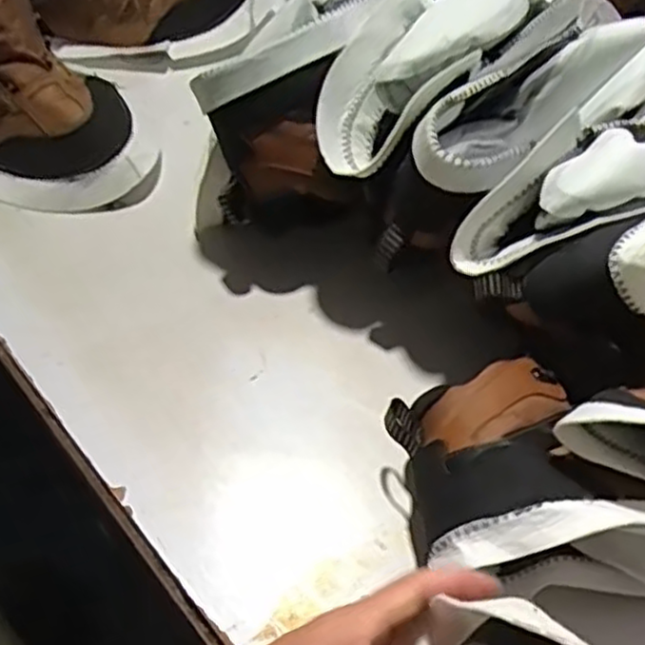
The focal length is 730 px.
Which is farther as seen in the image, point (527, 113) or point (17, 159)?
point (17, 159)

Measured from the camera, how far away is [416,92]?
488mm

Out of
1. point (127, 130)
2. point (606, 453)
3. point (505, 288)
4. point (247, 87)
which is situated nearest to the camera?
point (606, 453)

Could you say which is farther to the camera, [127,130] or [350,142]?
[127,130]

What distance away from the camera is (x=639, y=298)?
0.405 meters

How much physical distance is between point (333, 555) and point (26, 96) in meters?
0.454

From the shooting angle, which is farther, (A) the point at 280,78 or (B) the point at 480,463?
(A) the point at 280,78

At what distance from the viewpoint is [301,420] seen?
20.10 inches

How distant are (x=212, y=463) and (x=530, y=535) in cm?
23.0

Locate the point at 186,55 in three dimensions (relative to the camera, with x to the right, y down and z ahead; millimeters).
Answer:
(-137, -265, 778)

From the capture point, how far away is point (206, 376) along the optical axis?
0.544 metres

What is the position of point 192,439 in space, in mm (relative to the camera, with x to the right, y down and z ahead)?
(-92, 84, 513)

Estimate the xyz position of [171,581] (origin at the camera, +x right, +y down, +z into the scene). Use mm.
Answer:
(-94, 162, 439)

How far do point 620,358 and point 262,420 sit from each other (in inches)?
10.69

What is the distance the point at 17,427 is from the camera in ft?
4.168

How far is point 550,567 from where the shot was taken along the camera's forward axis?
0.426 meters

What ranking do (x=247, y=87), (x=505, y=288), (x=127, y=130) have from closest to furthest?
(x=505, y=288) → (x=247, y=87) → (x=127, y=130)

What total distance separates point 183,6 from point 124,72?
0.093 meters

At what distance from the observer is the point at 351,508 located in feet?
1.528

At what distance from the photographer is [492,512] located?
0.368 m

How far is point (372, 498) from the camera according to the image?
0.473m

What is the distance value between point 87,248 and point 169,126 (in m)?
0.144

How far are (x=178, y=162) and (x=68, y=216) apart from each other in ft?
0.340
